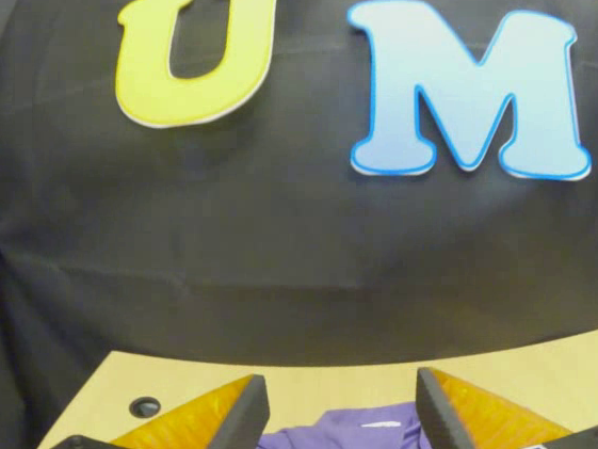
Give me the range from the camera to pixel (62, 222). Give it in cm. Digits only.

66.6

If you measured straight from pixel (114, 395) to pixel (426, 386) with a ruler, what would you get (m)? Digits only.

0.617

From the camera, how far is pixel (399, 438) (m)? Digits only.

0.392

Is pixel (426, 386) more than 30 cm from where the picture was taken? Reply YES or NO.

NO.

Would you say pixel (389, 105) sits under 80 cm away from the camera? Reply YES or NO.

YES.

